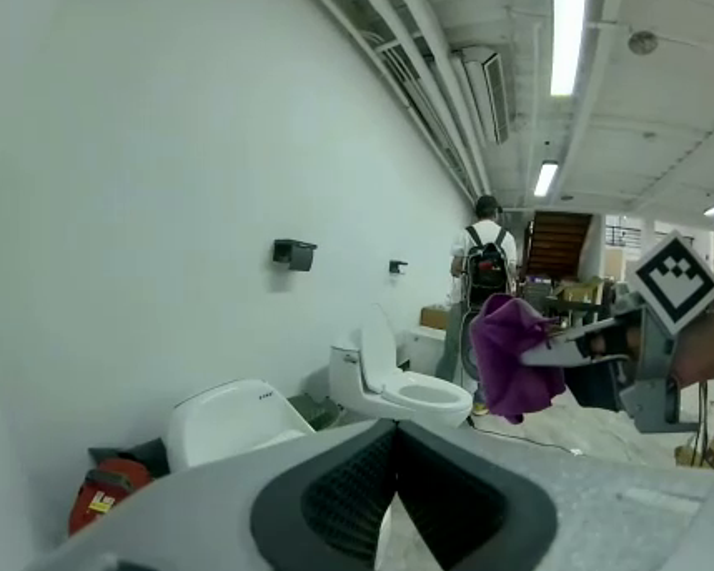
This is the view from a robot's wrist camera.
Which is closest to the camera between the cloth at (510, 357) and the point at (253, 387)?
The cloth at (510, 357).

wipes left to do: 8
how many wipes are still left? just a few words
8 wipes left.

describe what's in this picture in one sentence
A wide-angle gripper camera view of a white-walled room with toilets along the wall, a second gripper holding a purple cloth on the right, and a person with a backpack standing further back.

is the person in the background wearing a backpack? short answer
Yes, a dark one.

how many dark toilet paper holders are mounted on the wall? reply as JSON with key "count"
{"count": 2}

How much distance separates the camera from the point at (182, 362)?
About 83.4 cm.

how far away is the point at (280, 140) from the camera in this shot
About 109.4 cm.

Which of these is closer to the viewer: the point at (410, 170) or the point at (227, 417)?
The point at (227, 417).

